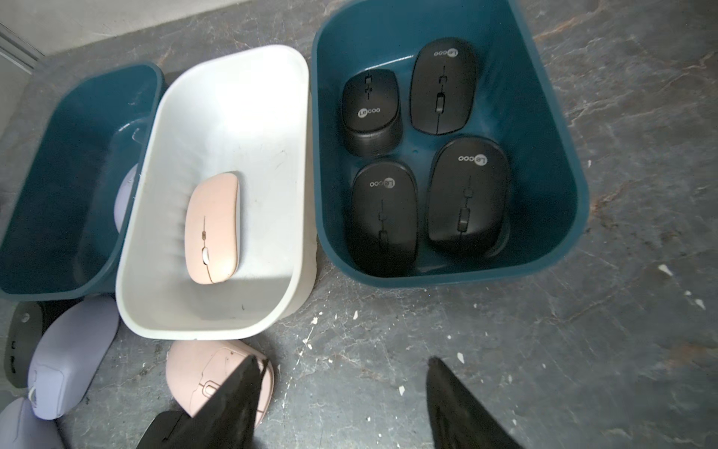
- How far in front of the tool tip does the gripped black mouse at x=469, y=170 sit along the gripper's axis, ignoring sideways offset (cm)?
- 13.0 centimeters
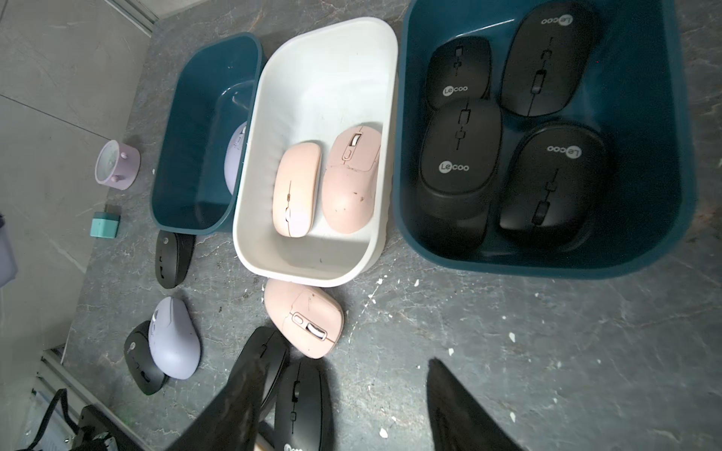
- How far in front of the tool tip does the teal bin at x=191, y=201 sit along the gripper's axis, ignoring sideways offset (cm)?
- 29.3 centimeters
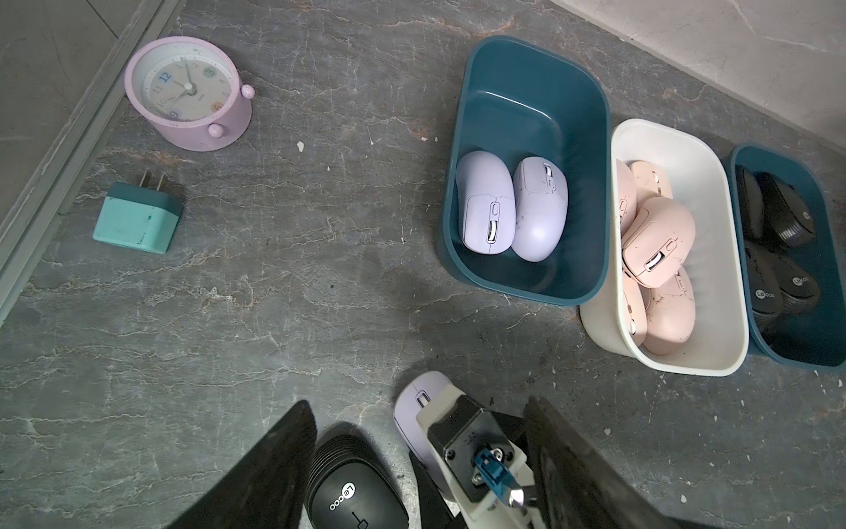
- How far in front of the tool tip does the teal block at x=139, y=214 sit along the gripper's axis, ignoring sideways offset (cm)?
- 16.0 centimeters
